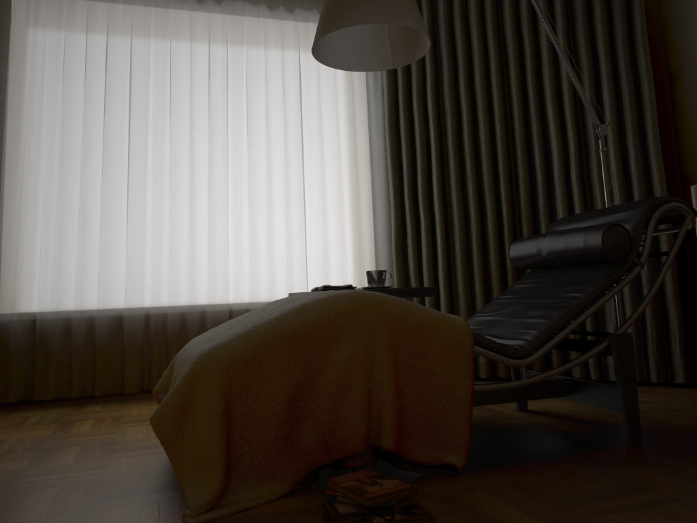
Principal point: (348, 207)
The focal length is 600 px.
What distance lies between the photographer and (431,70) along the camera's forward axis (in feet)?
11.8

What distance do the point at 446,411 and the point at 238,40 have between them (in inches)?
104

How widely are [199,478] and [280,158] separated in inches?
92.8

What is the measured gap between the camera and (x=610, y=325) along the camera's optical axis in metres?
3.02

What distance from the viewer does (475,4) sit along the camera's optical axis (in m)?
3.54

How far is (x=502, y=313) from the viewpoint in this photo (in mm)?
2236

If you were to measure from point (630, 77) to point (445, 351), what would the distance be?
213cm

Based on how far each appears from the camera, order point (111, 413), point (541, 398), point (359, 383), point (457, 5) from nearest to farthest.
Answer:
1. point (359, 383)
2. point (541, 398)
3. point (111, 413)
4. point (457, 5)

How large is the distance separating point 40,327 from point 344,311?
2.13 metres

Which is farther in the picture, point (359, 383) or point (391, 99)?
point (391, 99)

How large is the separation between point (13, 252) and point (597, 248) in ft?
9.08

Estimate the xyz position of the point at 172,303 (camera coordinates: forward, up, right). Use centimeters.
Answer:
(326, -52, -95)

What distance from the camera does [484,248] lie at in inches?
135

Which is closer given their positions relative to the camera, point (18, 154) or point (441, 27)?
point (18, 154)

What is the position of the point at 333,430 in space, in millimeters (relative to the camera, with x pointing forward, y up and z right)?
(1585, -589, -39)

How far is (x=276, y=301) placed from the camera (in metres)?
2.10

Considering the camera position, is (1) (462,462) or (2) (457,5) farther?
(2) (457,5)

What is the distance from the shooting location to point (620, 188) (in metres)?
3.06

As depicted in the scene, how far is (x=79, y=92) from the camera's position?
3.31 meters

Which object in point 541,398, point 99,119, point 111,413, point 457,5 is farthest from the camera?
point 457,5

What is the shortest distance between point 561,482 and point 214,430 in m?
0.89

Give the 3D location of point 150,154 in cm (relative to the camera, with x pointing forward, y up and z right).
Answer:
(339, 30, -112)

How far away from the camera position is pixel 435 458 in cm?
164
